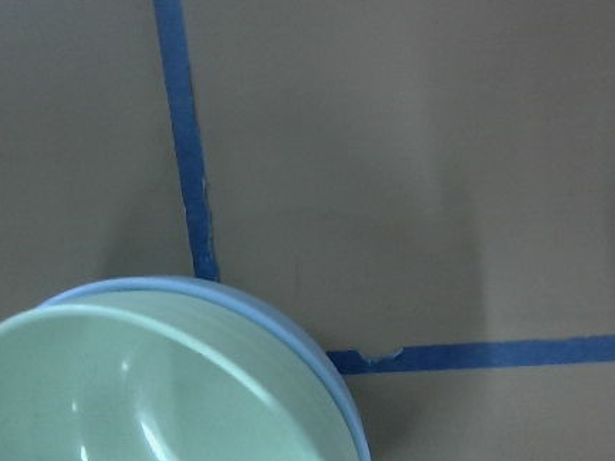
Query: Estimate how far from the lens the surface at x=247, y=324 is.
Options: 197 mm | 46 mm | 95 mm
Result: 197 mm
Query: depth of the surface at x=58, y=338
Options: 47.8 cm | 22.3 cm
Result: 22.3 cm
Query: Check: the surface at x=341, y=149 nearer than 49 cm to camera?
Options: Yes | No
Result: Yes
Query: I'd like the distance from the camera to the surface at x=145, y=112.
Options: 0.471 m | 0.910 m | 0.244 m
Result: 0.244 m
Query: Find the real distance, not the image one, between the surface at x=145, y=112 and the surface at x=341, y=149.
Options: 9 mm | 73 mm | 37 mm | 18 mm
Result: 73 mm
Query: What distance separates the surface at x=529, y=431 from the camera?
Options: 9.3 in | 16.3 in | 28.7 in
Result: 9.3 in
